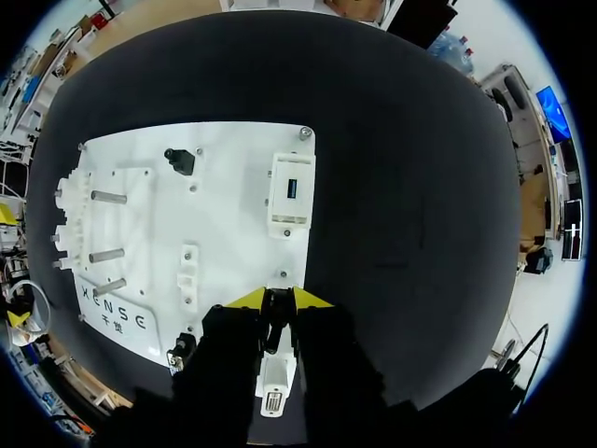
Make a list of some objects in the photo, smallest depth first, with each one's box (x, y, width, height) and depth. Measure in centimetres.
1. black plastic connector: [164, 148, 31, 27], 11.3 cm
2. white assembly board: [57, 122, 258, 244], 14.4 cm

